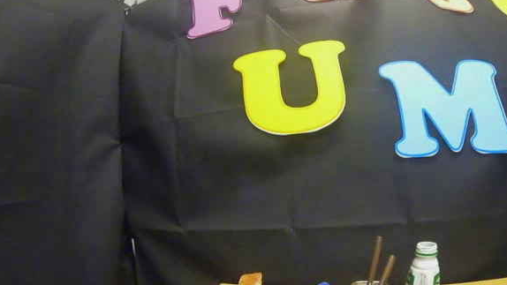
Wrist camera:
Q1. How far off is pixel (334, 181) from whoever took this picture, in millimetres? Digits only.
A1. 686

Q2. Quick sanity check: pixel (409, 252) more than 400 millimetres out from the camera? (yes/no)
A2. yes

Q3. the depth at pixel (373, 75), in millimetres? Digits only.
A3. 703

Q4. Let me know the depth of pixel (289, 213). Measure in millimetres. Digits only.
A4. 703

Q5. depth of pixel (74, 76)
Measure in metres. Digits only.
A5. 0.778

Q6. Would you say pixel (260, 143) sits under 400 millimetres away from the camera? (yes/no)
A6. no

